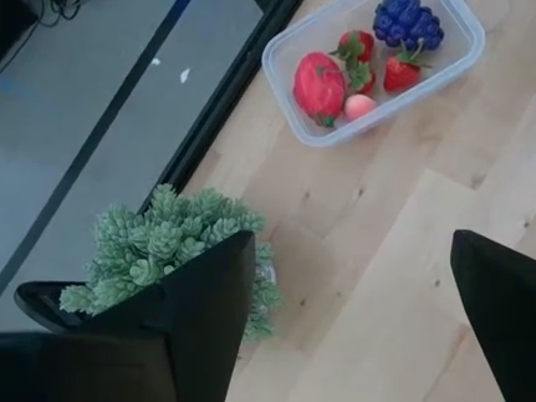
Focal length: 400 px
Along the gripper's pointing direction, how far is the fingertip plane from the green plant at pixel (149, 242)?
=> approx. 13.6 centimetres
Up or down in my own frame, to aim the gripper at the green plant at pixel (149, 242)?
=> down
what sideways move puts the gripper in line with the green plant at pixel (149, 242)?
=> 12.2 centimetres left
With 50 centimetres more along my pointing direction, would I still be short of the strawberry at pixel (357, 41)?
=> no
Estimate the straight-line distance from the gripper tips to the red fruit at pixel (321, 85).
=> approx. 26.3 centimetres
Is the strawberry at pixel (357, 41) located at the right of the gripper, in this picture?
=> yes
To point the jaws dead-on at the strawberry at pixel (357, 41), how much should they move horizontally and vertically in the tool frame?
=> 2.3 centimetres right, 5.0 centimetres up
